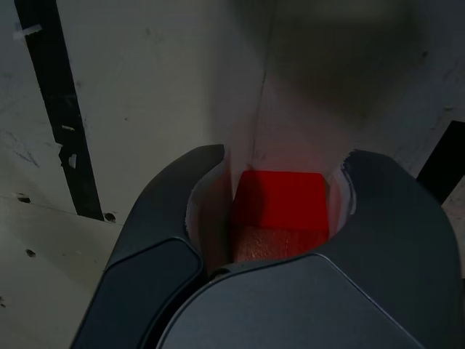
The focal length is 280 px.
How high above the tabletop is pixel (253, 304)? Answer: Its height is 9.1 centimetres.
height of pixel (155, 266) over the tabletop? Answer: It's 8.4 centimetres up.
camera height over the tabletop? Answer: It's 12.3 centimetres up.
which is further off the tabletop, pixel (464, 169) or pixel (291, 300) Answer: It's pixel (291, 300).
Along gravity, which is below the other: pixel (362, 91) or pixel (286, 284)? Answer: It's pixel (362, 91).
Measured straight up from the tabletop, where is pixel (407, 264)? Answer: It's 7.8 centimetres up.
